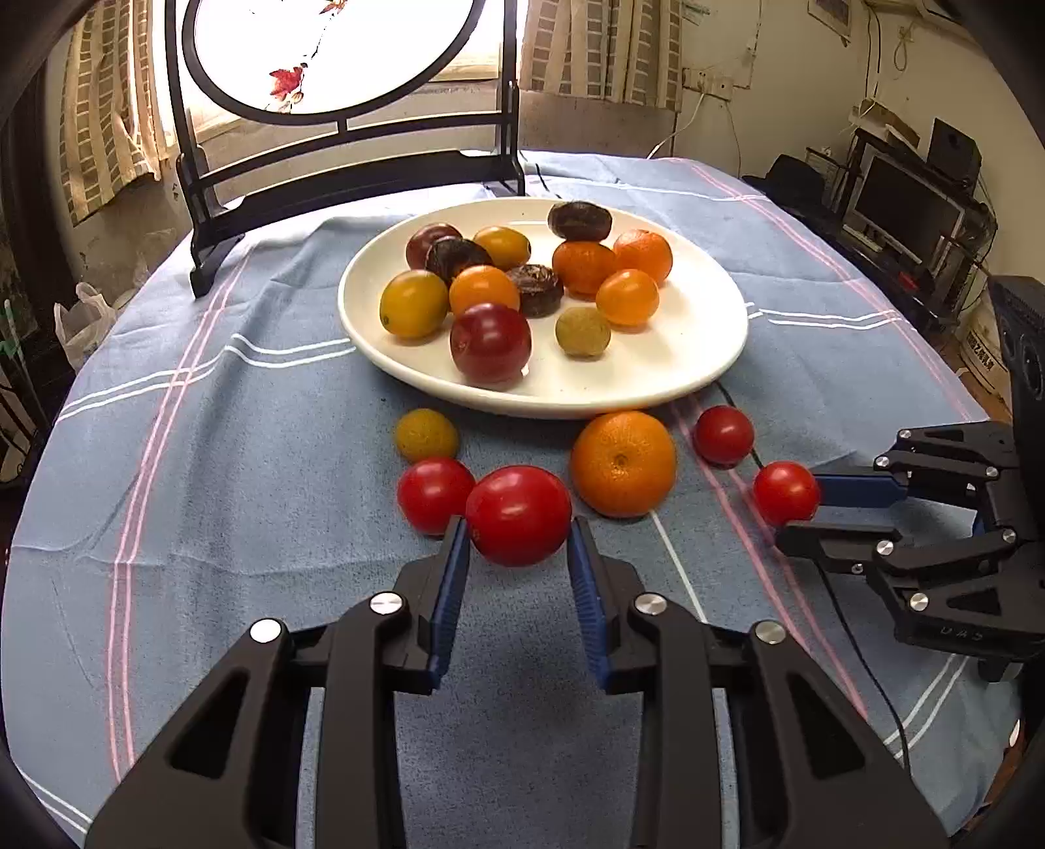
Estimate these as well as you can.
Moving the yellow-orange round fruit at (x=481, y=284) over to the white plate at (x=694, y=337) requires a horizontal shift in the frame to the right.
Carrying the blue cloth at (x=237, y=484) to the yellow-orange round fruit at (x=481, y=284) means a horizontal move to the right in the frame.
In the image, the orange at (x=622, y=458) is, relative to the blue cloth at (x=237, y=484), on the right.
